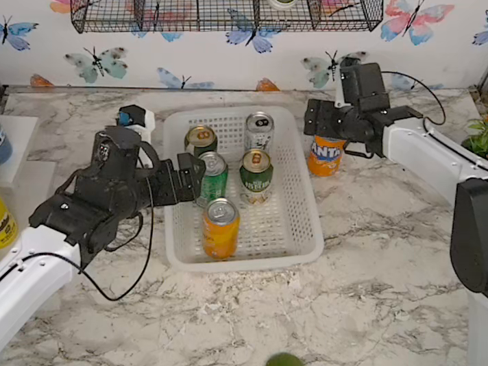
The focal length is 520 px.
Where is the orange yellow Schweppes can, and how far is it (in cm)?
(221, 217), 88.6 cm
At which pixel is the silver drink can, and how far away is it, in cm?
(259, 125), 97.5 cm
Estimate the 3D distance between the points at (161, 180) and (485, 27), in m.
0.836
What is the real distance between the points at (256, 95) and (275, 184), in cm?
26.4
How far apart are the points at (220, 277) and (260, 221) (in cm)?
14.1
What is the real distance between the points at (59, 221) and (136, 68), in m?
0.703
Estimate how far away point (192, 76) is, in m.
1.240
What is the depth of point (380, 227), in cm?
100.0
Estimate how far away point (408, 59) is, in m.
1.179
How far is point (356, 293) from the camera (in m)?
0.917
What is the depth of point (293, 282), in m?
0.932
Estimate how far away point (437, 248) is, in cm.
97.5
